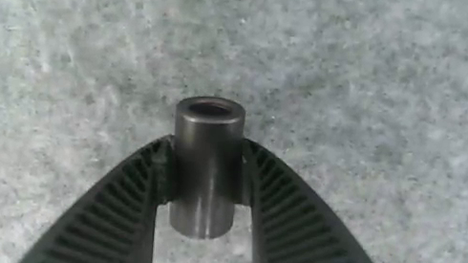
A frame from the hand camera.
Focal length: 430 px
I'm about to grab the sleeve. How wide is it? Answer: approximately 17 mm
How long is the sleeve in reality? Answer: approximately 39 mm
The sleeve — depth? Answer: approximately 111 mm
